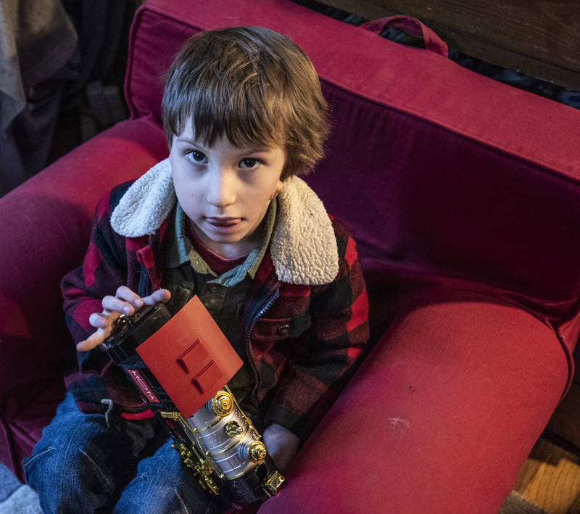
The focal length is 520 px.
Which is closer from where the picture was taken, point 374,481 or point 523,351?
point 374,481

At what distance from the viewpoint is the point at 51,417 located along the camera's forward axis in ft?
3.12

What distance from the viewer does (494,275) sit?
877 mm

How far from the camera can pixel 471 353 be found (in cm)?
79

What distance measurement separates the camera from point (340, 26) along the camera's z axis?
96 cm

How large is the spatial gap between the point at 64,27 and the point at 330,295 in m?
1.01

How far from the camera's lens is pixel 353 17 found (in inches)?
45.4

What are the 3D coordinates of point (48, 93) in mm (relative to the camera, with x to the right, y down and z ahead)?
(-644, -435, 1383)

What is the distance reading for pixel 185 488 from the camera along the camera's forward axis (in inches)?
31.4

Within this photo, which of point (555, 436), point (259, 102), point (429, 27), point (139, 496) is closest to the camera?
point (259, 102)

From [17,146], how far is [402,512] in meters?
1.31

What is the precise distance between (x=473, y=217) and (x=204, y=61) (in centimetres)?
48

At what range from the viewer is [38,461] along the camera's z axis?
0.82 m

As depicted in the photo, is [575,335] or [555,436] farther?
[555,436]

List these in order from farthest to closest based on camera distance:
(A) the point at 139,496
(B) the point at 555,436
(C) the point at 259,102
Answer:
(B) the point at 555,436
(A) the point at 139,496
(C) the point at 259,102

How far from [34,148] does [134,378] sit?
3.43 feet

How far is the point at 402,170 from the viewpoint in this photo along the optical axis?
867 mm

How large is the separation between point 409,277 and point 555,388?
30cm

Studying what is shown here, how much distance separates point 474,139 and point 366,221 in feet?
0.82

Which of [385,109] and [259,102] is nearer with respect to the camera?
[259,102]

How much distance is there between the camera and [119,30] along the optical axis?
55.0 inches

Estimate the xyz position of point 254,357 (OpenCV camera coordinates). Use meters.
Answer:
(-0.06, 0.16, 0.84)

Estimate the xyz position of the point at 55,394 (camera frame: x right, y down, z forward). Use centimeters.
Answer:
(-44, 26, 98)
